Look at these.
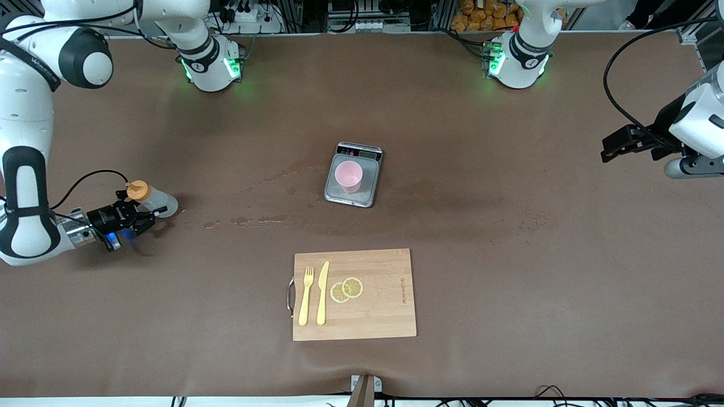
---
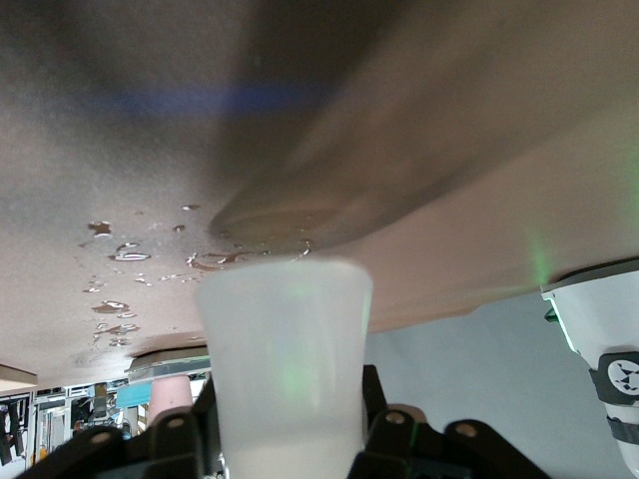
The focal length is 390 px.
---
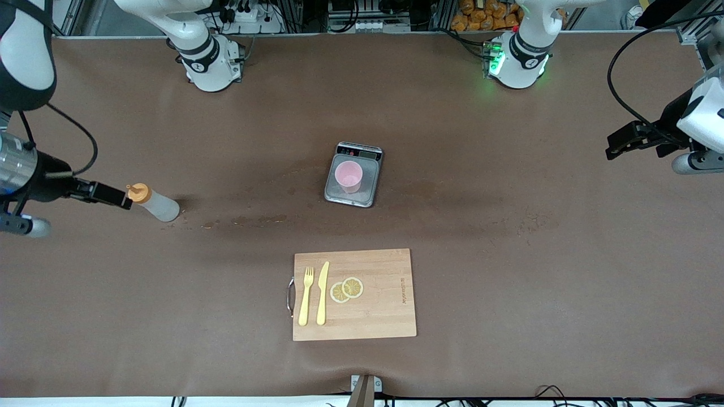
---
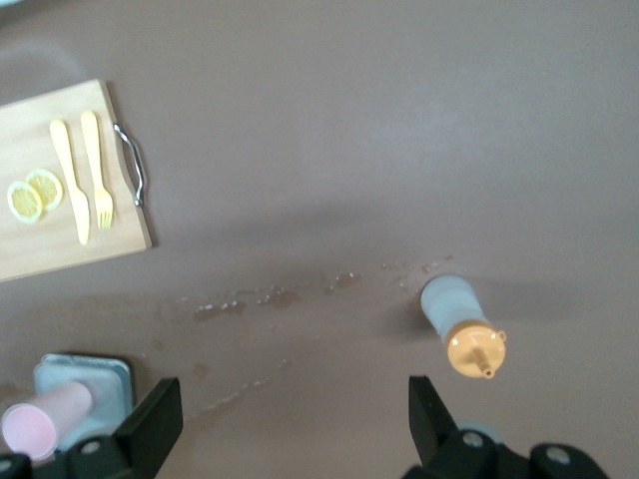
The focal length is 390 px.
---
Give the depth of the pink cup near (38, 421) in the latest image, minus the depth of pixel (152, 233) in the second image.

36.2 centimetres.

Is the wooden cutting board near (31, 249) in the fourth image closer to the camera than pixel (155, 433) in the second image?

No.

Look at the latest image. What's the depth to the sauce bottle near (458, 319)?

~38.8 centimetres.

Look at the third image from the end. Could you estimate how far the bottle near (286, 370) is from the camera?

~11.1 centimetres.

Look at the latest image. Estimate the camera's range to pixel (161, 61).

~51.8 centimetres.

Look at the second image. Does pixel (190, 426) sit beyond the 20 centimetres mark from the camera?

No.

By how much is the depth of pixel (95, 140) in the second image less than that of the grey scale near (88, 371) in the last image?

49.9 centimetres.

